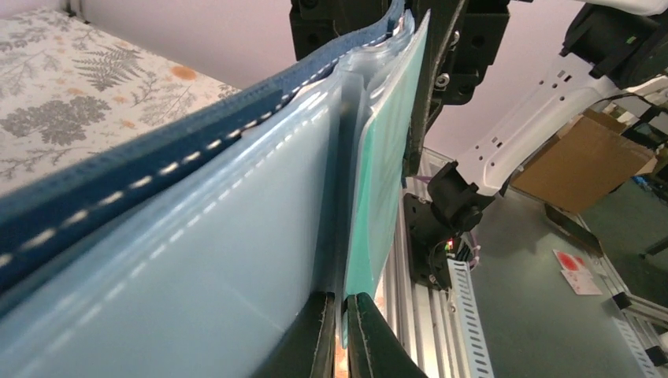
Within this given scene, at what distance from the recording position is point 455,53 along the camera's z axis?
0.532 ft

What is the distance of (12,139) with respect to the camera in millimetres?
414

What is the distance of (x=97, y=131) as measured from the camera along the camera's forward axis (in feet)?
1.551

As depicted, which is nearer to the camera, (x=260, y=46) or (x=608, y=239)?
(x=260, y=46)

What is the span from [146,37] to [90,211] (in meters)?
0.828

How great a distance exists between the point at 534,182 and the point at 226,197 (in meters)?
0.959

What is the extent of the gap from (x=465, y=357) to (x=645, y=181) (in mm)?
4776

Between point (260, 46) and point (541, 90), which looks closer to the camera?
point (541, 90)

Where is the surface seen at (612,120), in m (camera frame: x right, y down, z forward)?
(0.618, -0.152, 0.752)

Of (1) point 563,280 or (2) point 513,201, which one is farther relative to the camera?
(2) point 513,201

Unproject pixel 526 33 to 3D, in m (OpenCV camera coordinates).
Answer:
(0.373, -0.301, 0.658)

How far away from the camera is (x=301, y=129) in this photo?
7.2 centimetres

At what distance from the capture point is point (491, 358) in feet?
1.553

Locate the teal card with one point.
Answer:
(387, 157)

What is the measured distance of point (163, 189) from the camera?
0.054 metres

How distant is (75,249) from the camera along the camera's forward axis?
4.5cm

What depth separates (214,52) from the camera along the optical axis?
726mm

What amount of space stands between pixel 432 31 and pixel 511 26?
2.181ft
